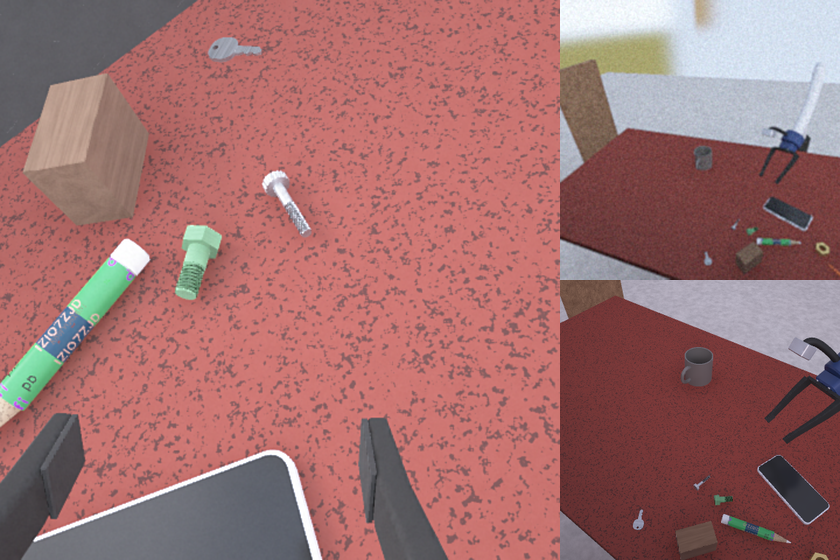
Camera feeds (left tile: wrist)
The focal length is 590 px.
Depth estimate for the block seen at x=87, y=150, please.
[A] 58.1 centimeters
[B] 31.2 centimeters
[B]
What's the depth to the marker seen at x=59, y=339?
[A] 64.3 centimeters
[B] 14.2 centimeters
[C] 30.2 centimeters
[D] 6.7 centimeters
[C]
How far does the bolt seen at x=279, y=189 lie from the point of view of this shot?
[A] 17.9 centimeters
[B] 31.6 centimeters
[B]
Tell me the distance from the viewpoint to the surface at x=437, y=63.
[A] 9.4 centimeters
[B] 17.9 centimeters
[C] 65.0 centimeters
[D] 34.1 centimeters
[D]
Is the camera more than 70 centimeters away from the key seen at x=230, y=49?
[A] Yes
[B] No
[B]
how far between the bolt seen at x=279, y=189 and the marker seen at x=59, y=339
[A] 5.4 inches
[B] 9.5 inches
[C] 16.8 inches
[A]
